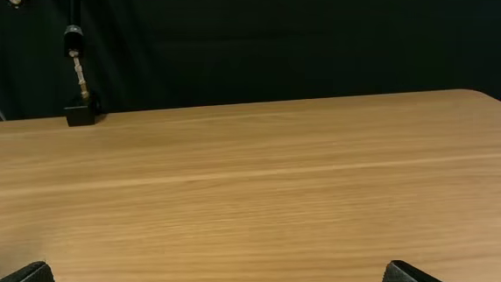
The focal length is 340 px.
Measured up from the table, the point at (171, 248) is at 0.0 centimetres.
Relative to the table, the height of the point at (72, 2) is 18.5 centimetres.
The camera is 23.4 centimetres above the table.
